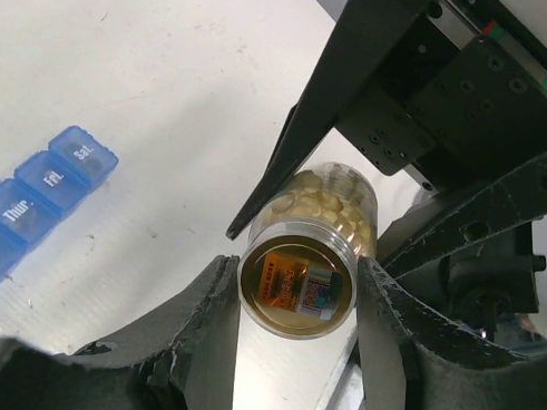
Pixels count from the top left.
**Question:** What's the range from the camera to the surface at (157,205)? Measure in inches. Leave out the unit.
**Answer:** 13.4

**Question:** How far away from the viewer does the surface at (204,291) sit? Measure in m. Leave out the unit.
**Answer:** 0.108

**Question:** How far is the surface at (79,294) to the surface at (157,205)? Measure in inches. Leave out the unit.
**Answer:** 3.4

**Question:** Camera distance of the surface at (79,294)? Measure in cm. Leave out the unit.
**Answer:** 28.6

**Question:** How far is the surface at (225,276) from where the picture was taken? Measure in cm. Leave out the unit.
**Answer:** 12.0

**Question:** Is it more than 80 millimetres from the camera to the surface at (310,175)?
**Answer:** yes

